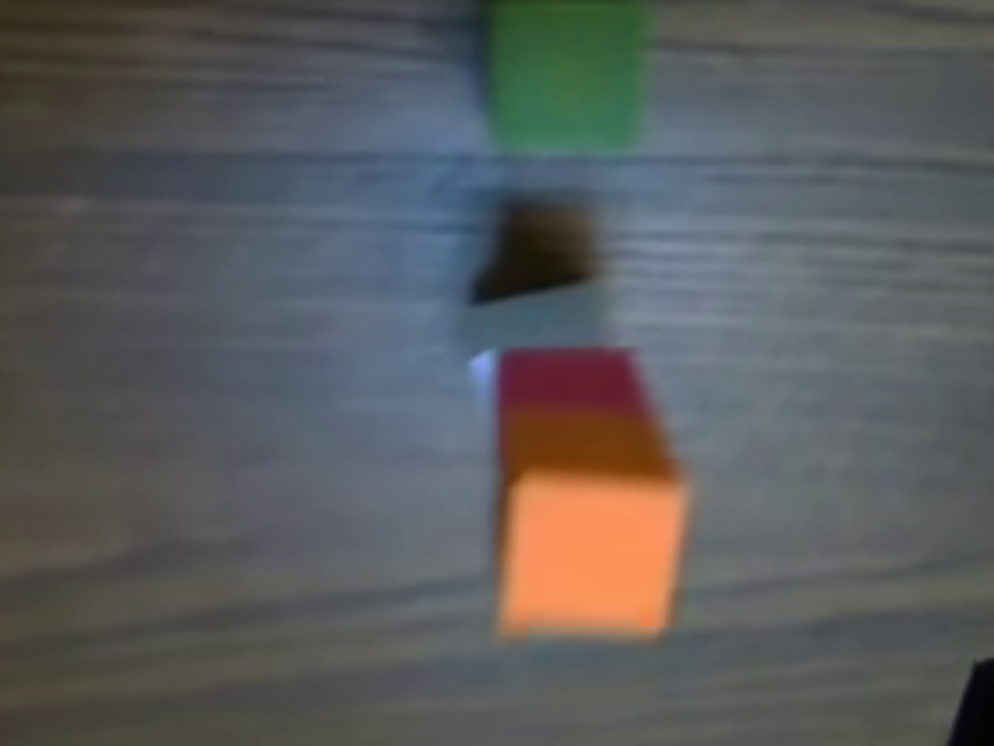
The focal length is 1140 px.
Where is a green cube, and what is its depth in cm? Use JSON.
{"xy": [568, 40], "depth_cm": 19.0}
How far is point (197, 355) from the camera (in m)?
0.242
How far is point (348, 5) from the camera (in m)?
0.216
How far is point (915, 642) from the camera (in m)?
0.262
